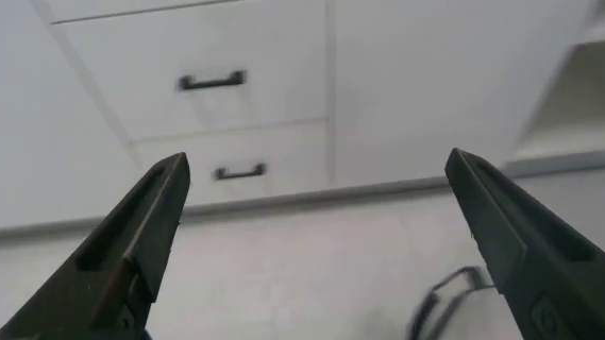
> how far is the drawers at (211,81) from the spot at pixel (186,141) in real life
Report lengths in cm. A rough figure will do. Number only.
16
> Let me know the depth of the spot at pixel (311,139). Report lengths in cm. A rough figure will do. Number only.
67
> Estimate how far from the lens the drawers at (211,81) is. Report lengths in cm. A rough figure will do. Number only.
53
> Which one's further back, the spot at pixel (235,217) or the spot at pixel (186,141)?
spot at pixel (235,217)
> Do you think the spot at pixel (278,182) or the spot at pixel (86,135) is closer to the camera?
spot at pixel (86,135)
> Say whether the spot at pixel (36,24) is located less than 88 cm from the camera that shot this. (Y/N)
Y
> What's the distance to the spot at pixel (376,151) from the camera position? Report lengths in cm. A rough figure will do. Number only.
73
